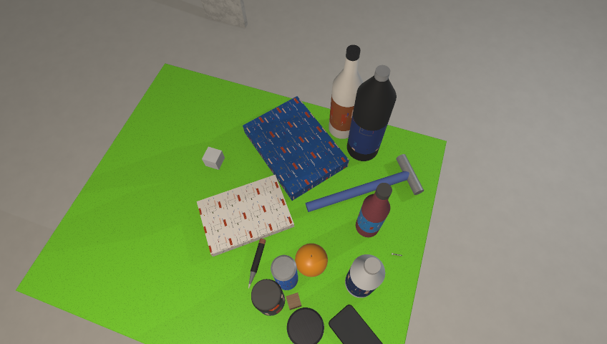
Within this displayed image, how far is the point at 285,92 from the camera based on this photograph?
190.4 centimetres

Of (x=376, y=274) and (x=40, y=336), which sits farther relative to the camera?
(x=40, y=336)

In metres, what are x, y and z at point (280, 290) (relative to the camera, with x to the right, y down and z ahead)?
(-0.048, 0.242, 0.751)

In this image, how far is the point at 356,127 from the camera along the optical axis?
0.88m

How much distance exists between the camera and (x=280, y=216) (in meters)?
0.91

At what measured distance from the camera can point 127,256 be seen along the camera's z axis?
0.90 metres

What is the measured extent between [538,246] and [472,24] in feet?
4.21

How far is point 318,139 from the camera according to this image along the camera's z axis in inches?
38.93

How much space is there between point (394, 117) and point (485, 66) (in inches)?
24.23

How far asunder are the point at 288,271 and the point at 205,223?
0.28 m

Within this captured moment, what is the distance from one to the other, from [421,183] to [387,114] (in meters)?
0.26

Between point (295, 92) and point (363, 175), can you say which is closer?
point (363, 175)

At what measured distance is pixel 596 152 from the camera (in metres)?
1.73

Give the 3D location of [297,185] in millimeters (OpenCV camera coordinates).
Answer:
(-15, 34, 931)

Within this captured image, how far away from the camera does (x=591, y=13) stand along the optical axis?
212.0 centimetres

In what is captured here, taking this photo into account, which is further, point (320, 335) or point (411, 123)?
point (411, 123)

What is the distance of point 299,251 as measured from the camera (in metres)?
0.84

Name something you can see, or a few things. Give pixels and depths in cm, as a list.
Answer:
- marker (257, 259): 87.4 cm
- can (305, 326): 72.2 cm
- bottle (371, 115): 80.8 cm
